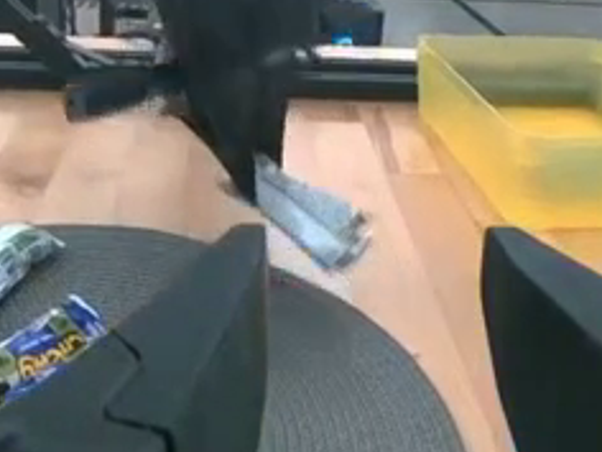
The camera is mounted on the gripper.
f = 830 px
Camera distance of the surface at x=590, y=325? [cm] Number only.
7.7
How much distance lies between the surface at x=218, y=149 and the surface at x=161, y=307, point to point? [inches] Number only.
15.7
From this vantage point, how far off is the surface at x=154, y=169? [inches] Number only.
23.3
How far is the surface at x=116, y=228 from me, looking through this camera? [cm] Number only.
50.3
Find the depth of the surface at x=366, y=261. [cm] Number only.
49.3
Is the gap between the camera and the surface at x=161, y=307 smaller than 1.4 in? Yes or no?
no
